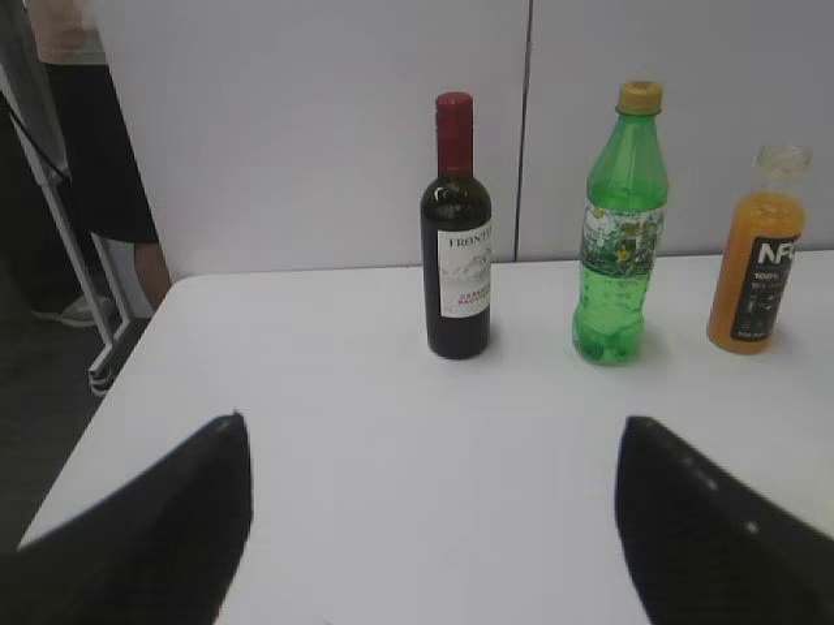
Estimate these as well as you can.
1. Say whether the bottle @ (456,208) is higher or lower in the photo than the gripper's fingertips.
higher
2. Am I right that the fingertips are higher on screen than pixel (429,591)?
yes
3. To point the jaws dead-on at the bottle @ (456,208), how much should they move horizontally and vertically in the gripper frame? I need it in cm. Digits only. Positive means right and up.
[2.3, -3.4]
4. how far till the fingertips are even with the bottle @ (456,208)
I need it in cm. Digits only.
36.7
